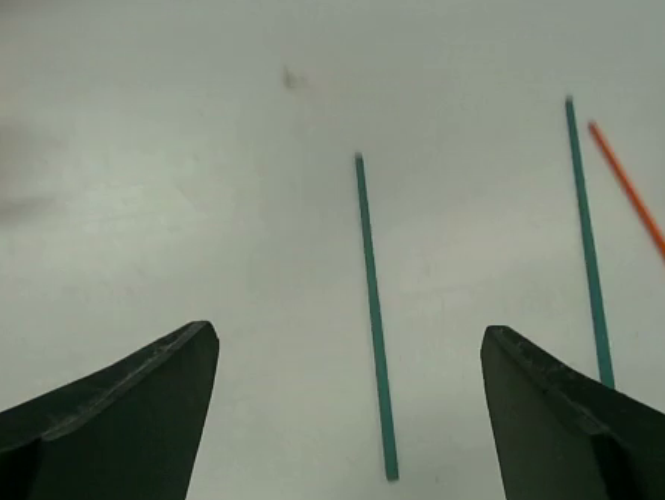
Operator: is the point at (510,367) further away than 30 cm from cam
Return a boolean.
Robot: False
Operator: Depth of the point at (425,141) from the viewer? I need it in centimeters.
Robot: 34.9
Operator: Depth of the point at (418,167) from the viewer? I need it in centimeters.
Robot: 34.7
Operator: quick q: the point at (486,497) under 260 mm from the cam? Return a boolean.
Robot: False
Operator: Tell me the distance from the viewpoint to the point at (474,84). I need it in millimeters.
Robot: 357
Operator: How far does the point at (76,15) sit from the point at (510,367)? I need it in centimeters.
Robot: 31.8
